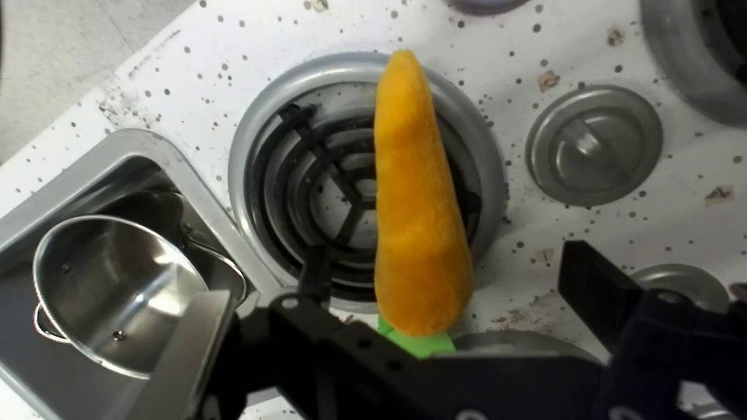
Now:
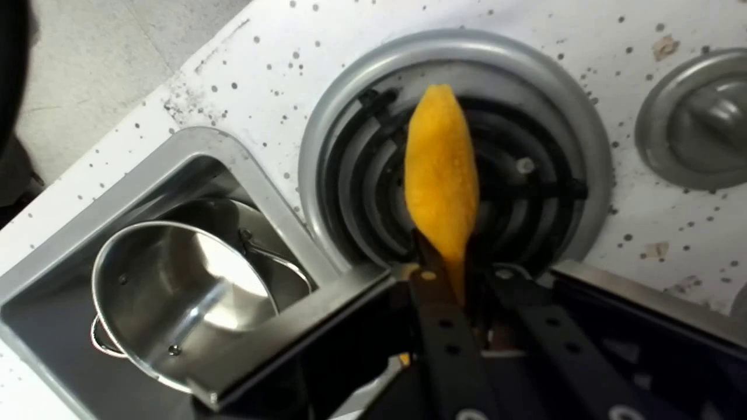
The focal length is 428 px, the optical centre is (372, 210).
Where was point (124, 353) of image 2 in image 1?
[67, 339]
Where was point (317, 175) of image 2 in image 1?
[245, 180]
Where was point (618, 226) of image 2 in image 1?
[511, 234]
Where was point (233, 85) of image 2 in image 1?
[166, 91]
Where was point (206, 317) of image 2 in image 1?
[151, 303]
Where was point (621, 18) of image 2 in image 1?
[511, 53]
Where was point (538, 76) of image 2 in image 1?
[440, 100]
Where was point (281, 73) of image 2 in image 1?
[211, 83]
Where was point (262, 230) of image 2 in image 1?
[200, 226]
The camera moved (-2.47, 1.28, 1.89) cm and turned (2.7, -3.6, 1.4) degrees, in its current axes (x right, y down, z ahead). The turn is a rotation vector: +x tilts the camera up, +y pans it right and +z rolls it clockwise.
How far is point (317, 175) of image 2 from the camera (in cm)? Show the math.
Match in image 1: (245, 180)
Lens distortion: small
With the camera's turn undone = (245, 180) rotated by (-2.7, 3.6, -1.4) degrees = (274, 203)
Disparity in x = 274 - 317 = -43 px
Pixels from centre = 274 - 372 = -98 px
Depth = (focal length × move right - pixels from centre × move ahead) / disparity = (428 × (-2.47) - (-98) × 1.89) / (-43) = (-1057.16 - (-185.22)) / (-43) = -871.94 / (-43) = 20.3 cm
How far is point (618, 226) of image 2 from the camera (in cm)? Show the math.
Match in image 1: (511, 234)
Lens distortion: small
With the camera's turn undone = (511, 234) rotated by (-2.7, 3.6, -1.4) degrees = (543, 251)
Disparity in x = 543 - 618 = -75 px
Pixels from centre = 543 - 372 = 171 px
Depth = (focal length × move right - pixels from centre × move ahead) / disparity = (428 × (-2.47) - 171 × 1.89) / (-75) = (-1057.16 - 323.19) / (-75) = -1380.35 / (-75) = 18.4 cm
